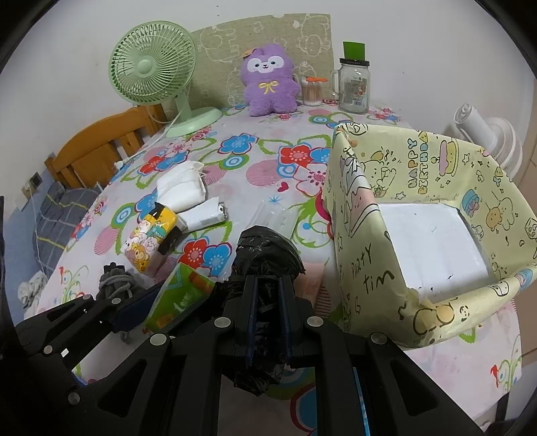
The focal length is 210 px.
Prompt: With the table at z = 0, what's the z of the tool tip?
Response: The drop is 4.3 cm.

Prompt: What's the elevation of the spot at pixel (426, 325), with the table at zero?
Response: Its height is 10.0 cm.

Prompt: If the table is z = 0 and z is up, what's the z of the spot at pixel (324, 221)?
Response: Its height is 0.0 cm.

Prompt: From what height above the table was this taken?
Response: It's 16.5 cm up.

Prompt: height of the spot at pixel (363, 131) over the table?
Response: It's 9.7 cm up.

